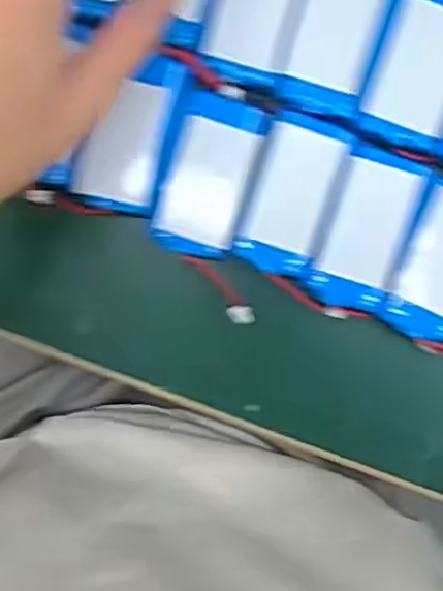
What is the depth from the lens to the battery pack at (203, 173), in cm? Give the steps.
Edges: (230, 97), (181, 251)
True size parallel to the image plane ≈ 7.0 cm
Size in pixels = sqrt((230 - 181)^2 + (251 - 97)^2) = 162 px
Focal length ≈ 710 px
Distance = focal length * true size / size in pixels = 710 * 7.0 / 162 = 30.7 cm
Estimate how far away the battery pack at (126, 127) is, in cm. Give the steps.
Edges: (160, 54), (118, 212)
True size parallel to the image plane ≈ 7.1 cm
Size in pixels = sqrt((160 - 118)^2 + (212 - 54)^2) = 163 px
Distance = focal length * true size / size in pixels = 710 * 7.1 / 163 = 30.9 cm
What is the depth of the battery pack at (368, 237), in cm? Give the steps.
Edges: (394, 155), (337, 307)
True size parallel to the image plane ≈ 7.0 cm
Size in pixels = sqrt((394 - 337)^2 + (307 - 155)^2) = 162 px
Distance = focal length * true size / size in pixels = 710 * 7.0 / 162 = 30.7 cm
